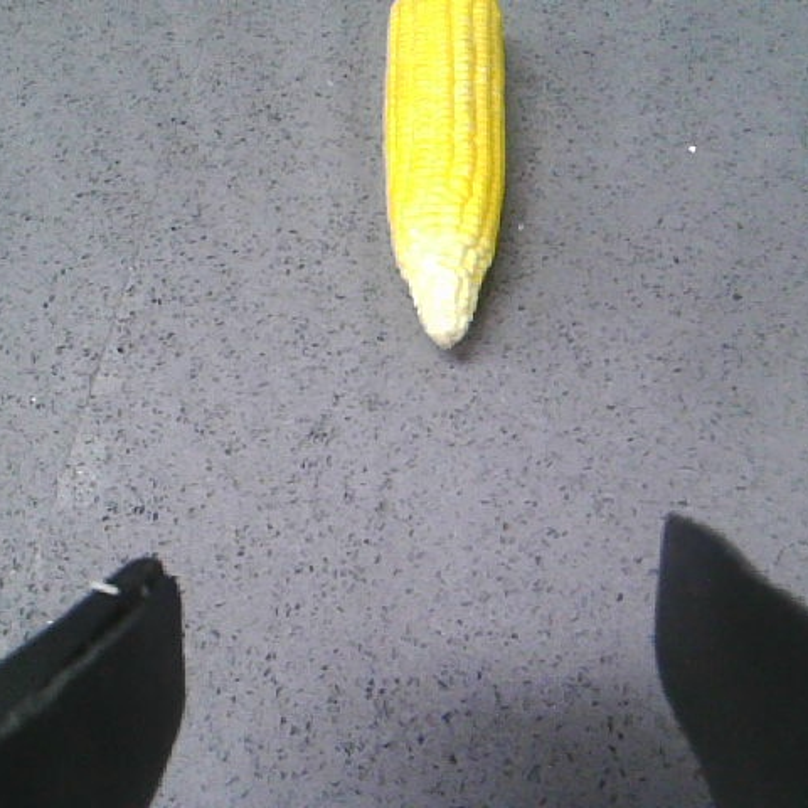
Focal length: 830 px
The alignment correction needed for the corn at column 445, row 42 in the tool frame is 0.009 m to the right and 0.082 m up.
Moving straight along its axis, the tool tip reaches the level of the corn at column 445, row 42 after 0.259 m.
